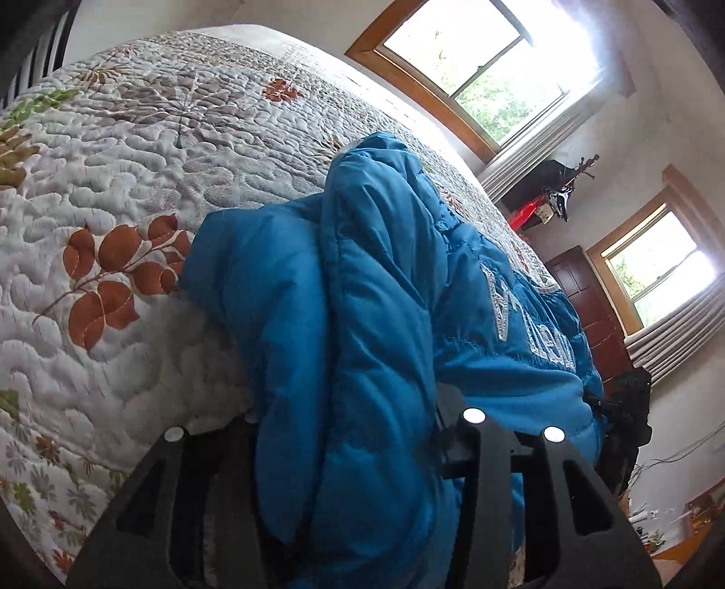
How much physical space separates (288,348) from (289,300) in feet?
0.046

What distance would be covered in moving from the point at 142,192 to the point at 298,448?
0.150 meters

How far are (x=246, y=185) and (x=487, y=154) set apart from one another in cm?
238.8

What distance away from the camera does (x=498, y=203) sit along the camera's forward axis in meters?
2.254

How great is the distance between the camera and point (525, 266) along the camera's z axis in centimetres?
57.8

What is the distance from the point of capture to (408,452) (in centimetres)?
6.8

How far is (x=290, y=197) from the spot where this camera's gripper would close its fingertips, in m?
0.126

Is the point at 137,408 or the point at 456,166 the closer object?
the point at 137,408

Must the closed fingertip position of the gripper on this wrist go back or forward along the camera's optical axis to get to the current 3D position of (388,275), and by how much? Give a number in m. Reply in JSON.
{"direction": "back", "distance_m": 0.039}

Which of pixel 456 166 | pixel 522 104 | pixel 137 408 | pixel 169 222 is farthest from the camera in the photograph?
pixel 522 104

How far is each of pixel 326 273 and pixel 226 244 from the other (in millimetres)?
39

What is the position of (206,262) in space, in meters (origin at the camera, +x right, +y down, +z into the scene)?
(-0.059, -0.013, 0.092)

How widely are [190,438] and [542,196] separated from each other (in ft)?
8.987

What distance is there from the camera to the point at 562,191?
1.896 meters

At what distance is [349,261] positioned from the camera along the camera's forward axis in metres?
0.088

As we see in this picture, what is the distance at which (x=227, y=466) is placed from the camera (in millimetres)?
56

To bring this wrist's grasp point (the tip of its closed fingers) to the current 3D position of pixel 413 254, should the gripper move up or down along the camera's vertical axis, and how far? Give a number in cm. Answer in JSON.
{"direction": "up", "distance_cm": 5.3}

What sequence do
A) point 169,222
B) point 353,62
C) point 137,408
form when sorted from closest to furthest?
point 137,408 < point 169,222 < point 353,62

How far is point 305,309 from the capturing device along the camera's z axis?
0.078 metres

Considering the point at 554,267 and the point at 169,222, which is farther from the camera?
the point at 554,267

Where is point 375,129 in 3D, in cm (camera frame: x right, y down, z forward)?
(1.9, -28.4, 40.7)

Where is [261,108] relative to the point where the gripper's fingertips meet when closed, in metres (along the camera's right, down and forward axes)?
(-0.107, -0.231, 0.096)

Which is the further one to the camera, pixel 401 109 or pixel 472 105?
pixel 472 105

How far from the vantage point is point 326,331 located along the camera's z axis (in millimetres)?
80

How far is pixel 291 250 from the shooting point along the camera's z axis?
0.087 m

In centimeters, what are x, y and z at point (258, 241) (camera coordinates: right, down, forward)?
(-3.5, -1.9, 8.7)
